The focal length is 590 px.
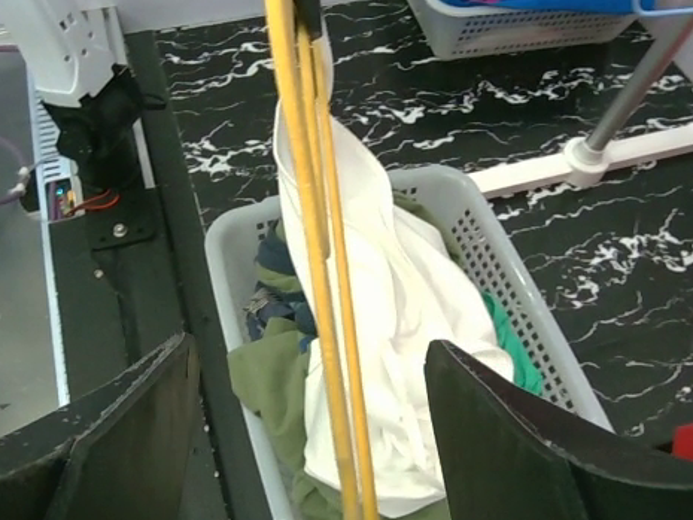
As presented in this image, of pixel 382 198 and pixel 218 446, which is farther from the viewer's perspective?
pixel 218 446

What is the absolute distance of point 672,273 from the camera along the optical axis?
66.9 centimetres

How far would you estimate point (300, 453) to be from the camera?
39.8 centimetres

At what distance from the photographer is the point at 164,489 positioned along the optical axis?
0.113 meters

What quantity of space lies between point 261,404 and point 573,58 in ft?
2.292

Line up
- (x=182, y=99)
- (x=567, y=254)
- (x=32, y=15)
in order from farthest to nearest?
(x=182, y=99) > (x=567, y=254) > (x=32, y=15)

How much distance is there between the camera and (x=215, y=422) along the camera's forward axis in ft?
1.762

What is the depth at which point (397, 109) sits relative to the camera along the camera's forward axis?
76.5cm

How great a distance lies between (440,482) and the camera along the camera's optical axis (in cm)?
34.6

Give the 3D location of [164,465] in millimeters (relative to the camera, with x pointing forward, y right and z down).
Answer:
(113, -36, 41)

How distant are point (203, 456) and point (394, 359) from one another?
0.247 meters

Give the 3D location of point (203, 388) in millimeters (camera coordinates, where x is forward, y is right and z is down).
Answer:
(553, -138, 124)

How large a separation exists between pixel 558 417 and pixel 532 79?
0.804 meters

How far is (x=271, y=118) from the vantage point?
29.04 inches

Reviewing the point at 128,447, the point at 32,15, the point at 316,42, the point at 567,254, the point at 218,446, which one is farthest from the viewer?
the point at 567,254

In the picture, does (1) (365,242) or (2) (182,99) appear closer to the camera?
(1) (365,242)

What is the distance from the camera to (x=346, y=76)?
789 mm

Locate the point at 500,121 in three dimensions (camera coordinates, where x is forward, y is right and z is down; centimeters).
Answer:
(77.0, 19.8, -17.9)

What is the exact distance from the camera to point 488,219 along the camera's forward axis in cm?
55.2

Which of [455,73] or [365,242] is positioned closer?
[365,242]

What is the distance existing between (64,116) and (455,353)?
530 millimetres

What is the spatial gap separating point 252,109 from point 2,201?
31.5 cm

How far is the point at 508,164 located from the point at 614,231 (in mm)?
145
